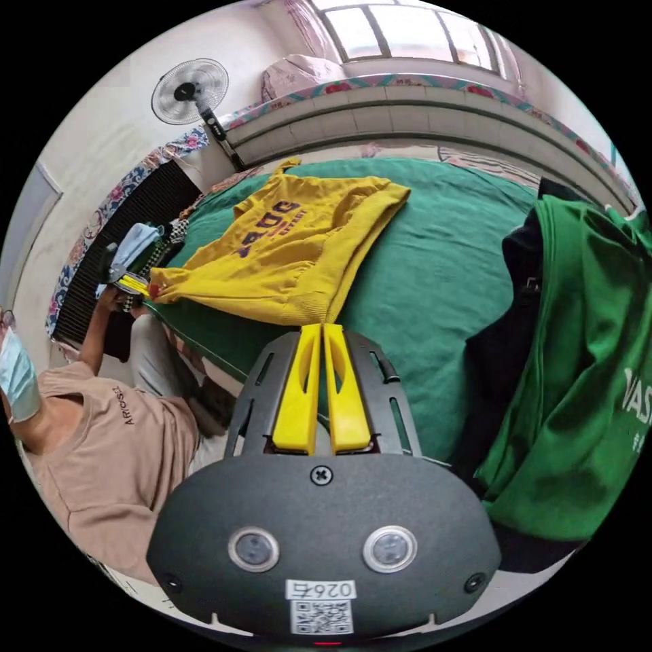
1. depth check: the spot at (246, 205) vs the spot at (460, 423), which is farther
The spot at (246, 205)
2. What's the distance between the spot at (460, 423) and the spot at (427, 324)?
22.1 cm
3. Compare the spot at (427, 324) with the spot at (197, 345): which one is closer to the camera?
The spot at (427, 324)
